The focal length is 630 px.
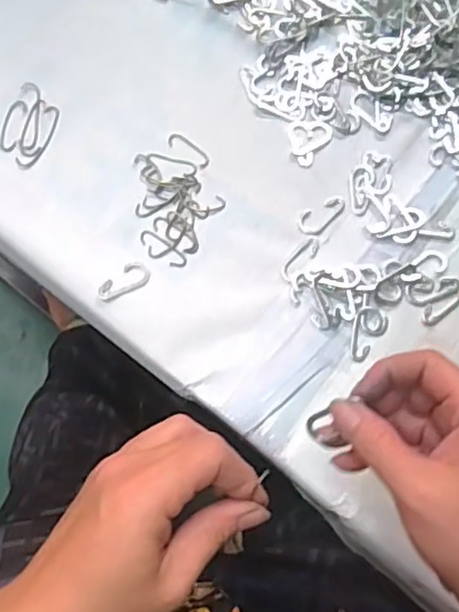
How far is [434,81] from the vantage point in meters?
0.46

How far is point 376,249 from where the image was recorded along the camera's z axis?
1.401 ft

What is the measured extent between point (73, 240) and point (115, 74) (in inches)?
5.40

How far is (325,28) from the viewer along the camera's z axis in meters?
0.48

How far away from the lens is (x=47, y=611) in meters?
0.26

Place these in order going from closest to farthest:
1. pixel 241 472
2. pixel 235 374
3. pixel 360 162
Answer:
pixel 241 472
pixel 235 374
pixel 360 162

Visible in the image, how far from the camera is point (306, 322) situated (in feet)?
1.35

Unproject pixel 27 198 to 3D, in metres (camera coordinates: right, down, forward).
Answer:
(-0.139, -0.074, 0.431)

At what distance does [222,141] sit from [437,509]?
29.1 cm

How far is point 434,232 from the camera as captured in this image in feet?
1.42

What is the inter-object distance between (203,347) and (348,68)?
0.24 meters

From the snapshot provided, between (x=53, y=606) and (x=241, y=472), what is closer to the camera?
(x=53, y=606)

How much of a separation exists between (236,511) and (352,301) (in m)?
0.17

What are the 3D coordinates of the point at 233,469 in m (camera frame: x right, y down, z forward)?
(0.002, 0.075, 0.290)

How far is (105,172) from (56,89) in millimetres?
79

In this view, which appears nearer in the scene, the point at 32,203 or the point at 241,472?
the point at 241,472

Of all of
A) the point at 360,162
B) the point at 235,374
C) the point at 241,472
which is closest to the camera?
the point at 241,472

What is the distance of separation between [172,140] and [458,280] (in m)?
0.22

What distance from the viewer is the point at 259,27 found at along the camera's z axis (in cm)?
47.6

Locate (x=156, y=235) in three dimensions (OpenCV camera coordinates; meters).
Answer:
(-0.050, -0.048, 0.428)

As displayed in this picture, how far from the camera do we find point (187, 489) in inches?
10.72

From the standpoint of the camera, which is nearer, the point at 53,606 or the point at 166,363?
the point at 53,606

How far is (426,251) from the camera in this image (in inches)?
16.91
